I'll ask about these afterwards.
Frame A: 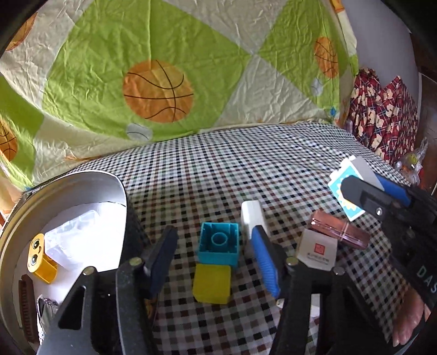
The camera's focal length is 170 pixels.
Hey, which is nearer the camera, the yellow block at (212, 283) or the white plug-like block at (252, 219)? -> Looks like the yellow block.
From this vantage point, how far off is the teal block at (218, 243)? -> Estimated at 0.136 m.
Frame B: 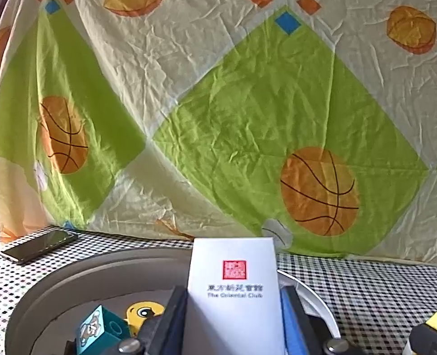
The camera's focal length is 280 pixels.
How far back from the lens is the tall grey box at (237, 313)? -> I'd estimate 0.100 m.
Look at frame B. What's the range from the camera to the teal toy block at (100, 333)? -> The camera is 0.164 m from the teal toy block at (100, 333).
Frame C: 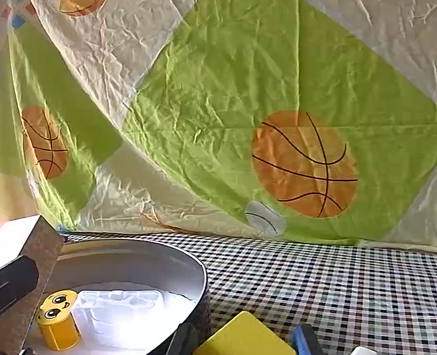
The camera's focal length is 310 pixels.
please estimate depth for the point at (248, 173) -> Its depth is about 0.475 m.
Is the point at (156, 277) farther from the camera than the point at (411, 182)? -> no
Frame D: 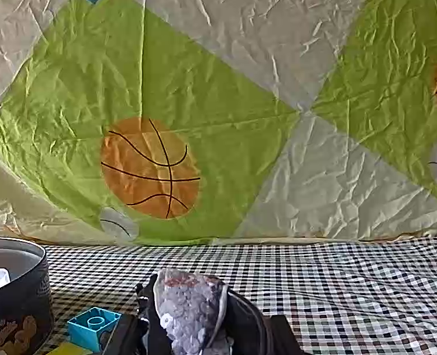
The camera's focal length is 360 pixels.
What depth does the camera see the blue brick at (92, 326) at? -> That's 0.228 m.
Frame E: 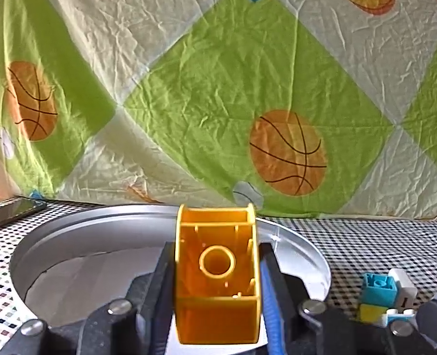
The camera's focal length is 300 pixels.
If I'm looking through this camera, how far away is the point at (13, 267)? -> Approximately 0.173 m.
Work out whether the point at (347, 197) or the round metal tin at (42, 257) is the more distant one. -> The point at (347, 197) is farther.
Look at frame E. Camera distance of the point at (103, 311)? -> Maybe 0.074 m.
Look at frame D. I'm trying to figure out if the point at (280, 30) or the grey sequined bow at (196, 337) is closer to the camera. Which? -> That's the grey sequined bow at (196, 337).
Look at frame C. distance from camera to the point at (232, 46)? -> 0.447 m or so.
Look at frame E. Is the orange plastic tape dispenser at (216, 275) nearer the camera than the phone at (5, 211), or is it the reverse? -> the orange plastic tape dispenser
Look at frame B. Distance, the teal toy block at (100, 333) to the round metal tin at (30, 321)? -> About 0.078 m, straight-line.
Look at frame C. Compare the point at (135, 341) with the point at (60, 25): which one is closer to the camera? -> That would be the point at (135, 341).
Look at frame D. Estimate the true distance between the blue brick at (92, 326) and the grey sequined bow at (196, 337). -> They're about 0.168 m apart.
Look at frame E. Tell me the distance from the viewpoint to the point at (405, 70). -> It's roughly 0.515 m from the lens.
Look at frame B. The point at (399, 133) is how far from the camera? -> 0.436 m, roughly.
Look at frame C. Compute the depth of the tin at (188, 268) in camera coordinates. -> About 0.299 m.
